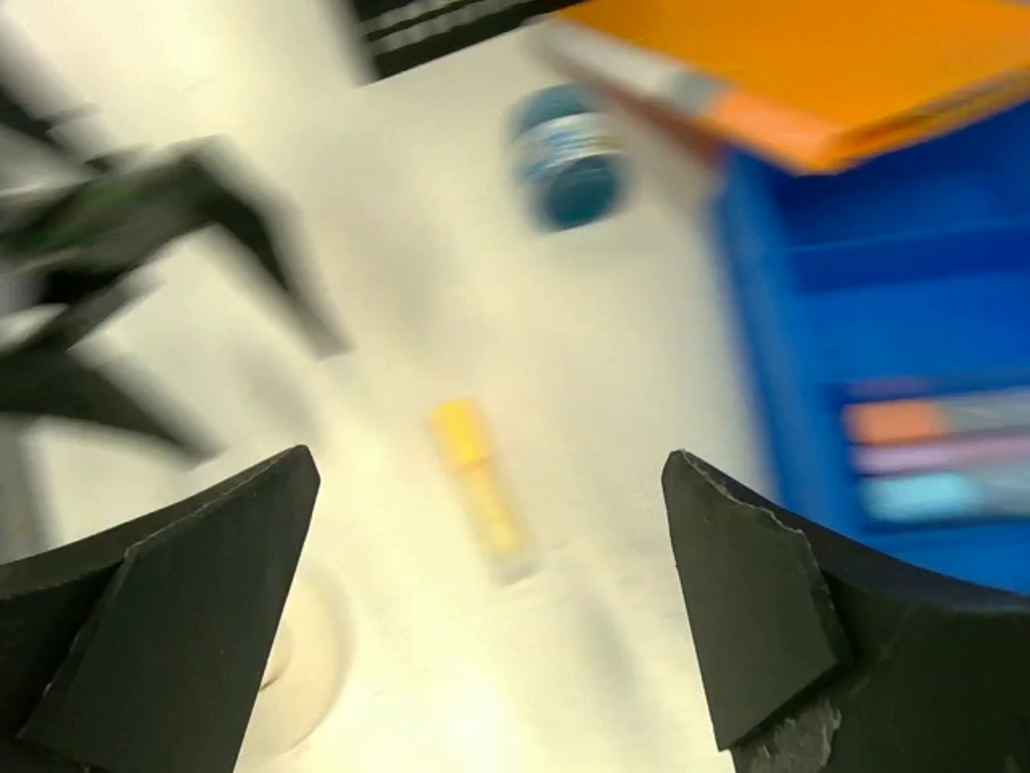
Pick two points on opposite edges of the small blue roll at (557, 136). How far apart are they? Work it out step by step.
Real span ~ 9.7 cm
Opposite edges: (540, 90), (590, 222)
Apparent span = sqrt((590 - 540)**2 + (222 - 90)**2) = 141 px
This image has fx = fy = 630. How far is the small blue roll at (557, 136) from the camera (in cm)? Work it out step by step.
Distance from the camera = focal length * real span / apparent span = 630 * 9.7 / 141 = 43.3 cm
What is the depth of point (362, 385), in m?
0.419
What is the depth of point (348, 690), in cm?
34.8
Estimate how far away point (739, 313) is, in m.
0.384
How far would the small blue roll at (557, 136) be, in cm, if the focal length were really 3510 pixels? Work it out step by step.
Distance from the camera = focal length * real span / apparent span = 3510 * 9.7 / 141 = 241.5 cm
